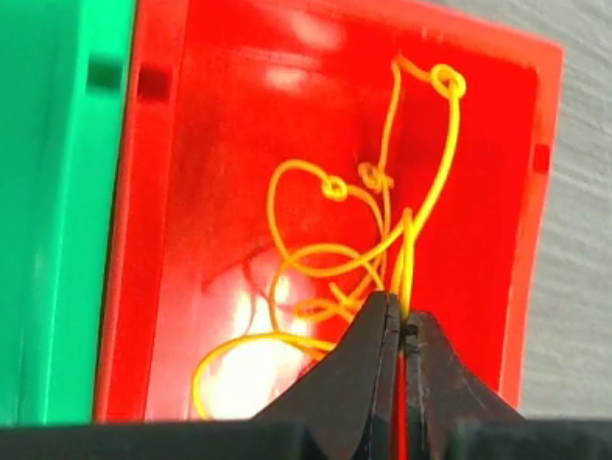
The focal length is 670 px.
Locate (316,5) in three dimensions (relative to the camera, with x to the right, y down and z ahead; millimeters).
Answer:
(3, -54, 166)

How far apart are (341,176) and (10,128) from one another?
0.106 metres

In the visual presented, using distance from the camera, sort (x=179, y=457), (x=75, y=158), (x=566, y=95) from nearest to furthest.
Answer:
1. (x=179, y=457)
2. (x=75, y=158)
3. (x=566, y=95)

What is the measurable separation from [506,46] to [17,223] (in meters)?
0.153

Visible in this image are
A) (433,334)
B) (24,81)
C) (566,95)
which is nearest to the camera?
(433,334)

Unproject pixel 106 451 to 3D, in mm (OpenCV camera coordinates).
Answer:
(-10, 11, 35)

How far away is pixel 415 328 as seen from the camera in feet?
0.403

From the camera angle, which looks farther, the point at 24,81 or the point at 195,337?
the point at 195,337

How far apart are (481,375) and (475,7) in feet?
0.504

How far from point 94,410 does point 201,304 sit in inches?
3.28

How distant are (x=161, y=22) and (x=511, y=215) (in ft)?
0.360

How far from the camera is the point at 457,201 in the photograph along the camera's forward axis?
8.52 inches

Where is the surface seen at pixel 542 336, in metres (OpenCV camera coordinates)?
(0.111, 0.050, 0.301)

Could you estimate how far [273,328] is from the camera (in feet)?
0.808

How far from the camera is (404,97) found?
0.241 m

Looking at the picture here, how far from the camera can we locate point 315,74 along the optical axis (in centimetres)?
23.9

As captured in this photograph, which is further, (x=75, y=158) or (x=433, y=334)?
(x=75, y=158)

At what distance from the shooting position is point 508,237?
196mm

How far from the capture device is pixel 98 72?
14.7 centimetres

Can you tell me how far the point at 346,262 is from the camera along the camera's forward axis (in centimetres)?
25.3

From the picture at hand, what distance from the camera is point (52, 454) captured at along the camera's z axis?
36 millimetres

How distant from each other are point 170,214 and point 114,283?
0.262 ft

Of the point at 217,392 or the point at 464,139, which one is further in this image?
the point at 217,392
